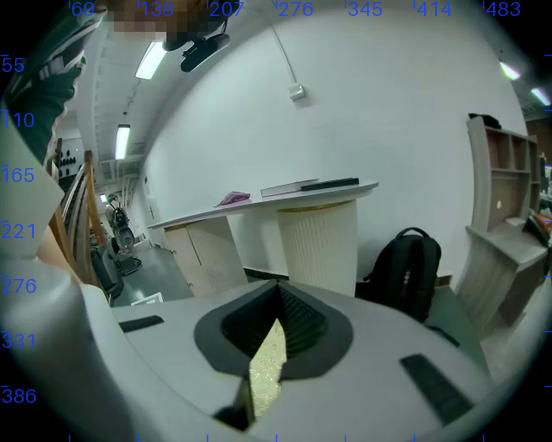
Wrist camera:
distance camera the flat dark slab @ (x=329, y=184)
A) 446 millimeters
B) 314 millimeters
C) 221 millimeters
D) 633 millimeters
B
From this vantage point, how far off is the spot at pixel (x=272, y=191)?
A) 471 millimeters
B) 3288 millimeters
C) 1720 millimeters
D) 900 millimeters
A
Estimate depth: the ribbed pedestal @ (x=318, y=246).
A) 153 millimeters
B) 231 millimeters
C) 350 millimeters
C
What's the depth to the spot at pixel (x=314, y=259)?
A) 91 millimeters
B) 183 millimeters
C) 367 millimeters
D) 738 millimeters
C
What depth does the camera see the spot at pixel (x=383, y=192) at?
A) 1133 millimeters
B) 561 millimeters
B
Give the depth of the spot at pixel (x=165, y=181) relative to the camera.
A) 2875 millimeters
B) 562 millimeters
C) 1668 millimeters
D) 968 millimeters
C
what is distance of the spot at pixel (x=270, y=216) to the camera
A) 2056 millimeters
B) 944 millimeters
B
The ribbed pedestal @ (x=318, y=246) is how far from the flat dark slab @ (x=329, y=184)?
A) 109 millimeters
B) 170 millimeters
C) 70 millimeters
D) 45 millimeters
B
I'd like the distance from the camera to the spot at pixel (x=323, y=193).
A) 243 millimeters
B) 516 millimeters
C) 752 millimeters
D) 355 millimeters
A
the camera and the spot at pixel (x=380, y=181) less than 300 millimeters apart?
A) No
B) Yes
A
